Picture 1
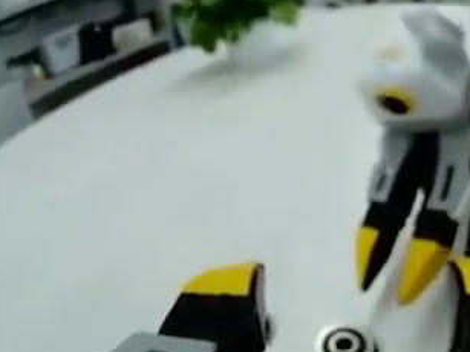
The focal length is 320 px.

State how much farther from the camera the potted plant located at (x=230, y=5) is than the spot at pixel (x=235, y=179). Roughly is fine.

The potted plant located at (x=230, y=5) is 30 cm farther back.

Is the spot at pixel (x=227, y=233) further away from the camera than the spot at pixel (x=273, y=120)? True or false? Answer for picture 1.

False.

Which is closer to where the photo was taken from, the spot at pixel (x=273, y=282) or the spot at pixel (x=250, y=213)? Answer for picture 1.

The closer one is the spot at pixel (x=273, y=282).

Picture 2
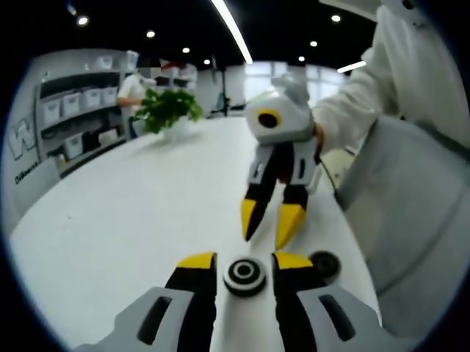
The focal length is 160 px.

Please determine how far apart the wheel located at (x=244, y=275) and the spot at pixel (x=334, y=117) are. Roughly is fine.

Roughly 26 cm.

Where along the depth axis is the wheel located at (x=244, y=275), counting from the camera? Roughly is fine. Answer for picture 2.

The depth is 13 cm.

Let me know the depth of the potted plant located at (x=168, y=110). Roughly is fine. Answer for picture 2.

About 62 cm from the camera.

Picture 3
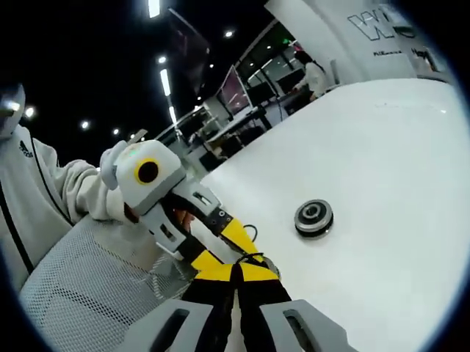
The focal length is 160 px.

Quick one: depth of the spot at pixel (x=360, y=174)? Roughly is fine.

It's about 17 cm away.

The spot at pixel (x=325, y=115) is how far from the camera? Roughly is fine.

It's 46 cm away.

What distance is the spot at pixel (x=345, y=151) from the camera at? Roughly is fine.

Somewhere near 23 cm.

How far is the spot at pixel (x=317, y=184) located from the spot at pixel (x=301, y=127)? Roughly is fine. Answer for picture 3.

Around 36 cm.

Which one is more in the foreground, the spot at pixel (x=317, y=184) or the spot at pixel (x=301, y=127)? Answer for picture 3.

It looks like the spot at pixel (x=317, y=184) is nearer.

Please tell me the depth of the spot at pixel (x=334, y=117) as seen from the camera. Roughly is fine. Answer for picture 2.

Somewhere near 21 cm.

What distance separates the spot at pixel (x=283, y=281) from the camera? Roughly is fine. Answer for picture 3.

The camera is 12 cm from the spot at pixel (x=283, y=281).

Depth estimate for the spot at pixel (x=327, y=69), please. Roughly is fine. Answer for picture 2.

Somewhere near 361 cm.

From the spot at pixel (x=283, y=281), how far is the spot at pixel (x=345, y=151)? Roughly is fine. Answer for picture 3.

It comes to 24 cm.

